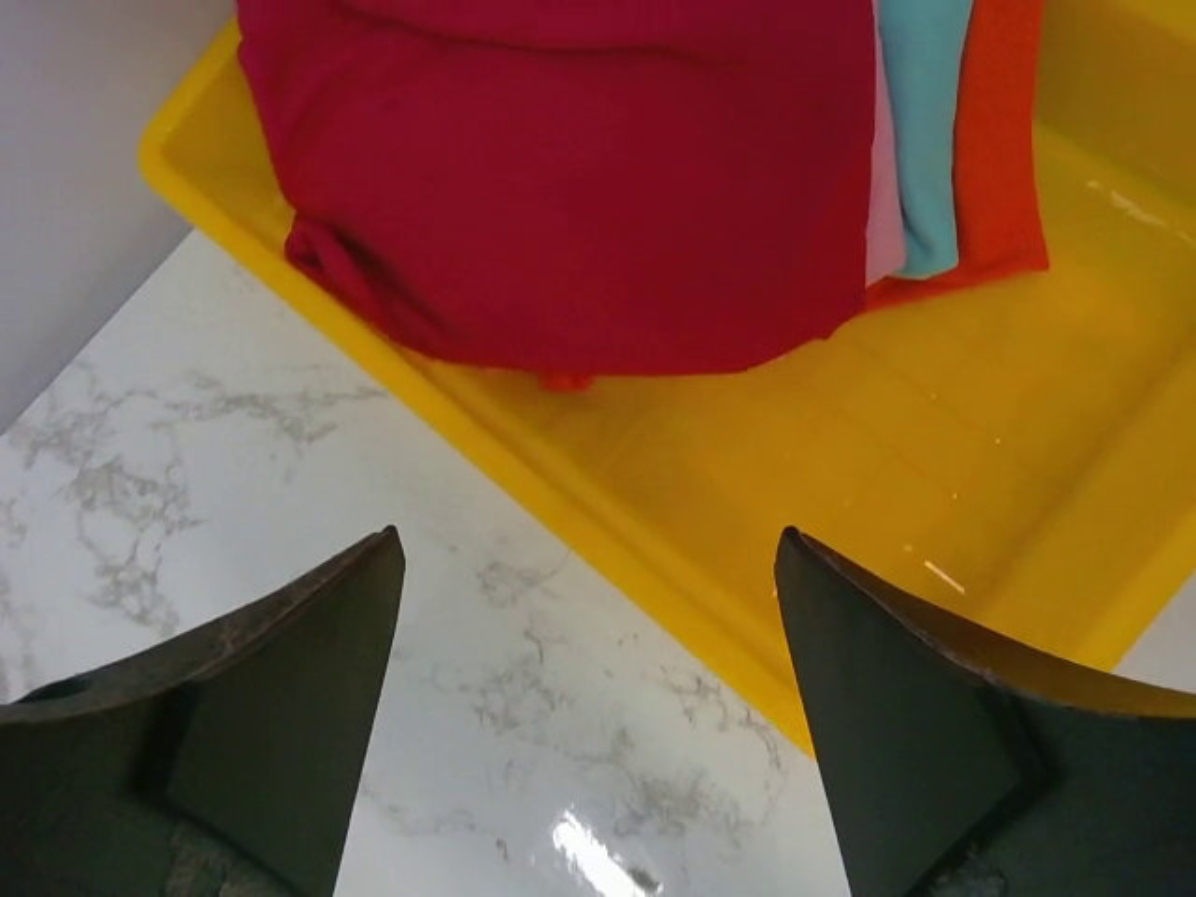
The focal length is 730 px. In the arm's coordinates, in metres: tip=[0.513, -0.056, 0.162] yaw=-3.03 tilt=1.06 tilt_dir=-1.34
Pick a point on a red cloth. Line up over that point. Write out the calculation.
Red cloth: at (570, 187)
Where the gripper would land: (639, 562)
Offset right in the image ≈ -0.020 m
Offset up in the image ≈ 0.120 m
Image right, in the arm's axes = (cos(yaw), sin(yaw)) = (cos(-3.03), sin(-3.03)) = (-0.994, -0.111)
Image up, in the arm's axes = (-sin(yaw), cos(yaw)) = (0.111, -0.994)
Move = offset right × image right + offset up × image up = -0.020 × (-0.994, -0.111) + 0.120 × (0.111, -0.994) = (0.033, -0.117) m
Goal = tip + move = (0.513, -0.056) + (0.033, -0.117) = (0.546, -0.173) m
Distance to move = √(0.033² + (-0.117)²) = 0.122 m
Lined up before moving (within 0.02 m)? 0.122 ≥ 0.02, so no
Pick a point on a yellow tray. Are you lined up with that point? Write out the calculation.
Yellow tray: at (985, 443)
Where the gripper would land: (639, 562)
Offset right in the image ≈ 0.120 m
Offset up in the image ≈ 0.043 m
Image right, in the arm's axes = (cos(yaw), sin(yaw)) = (cos(-3.03), sin(-3.03)) = (-0.994, -0.111)
Image up, in the arm's axes = (-sin(yaw), cos(yaw)) = (0.111, -0.994)
Move = offset right × image right + offset up × image up = 0.120 × (-0.994, -0.111) + 0.043 × (0.111, -0.994) = (-0.115, -0.056) m
Goal = tip + move = (0.513, -0.056) + (-0.115, -0.056) = (0.398, -0.112) m
Distance to move = √((-0.115)² + (-0.056)²) = 0.128 m
Lined up (within 0.02 m)? 0.128 ≥ 0.02, so no
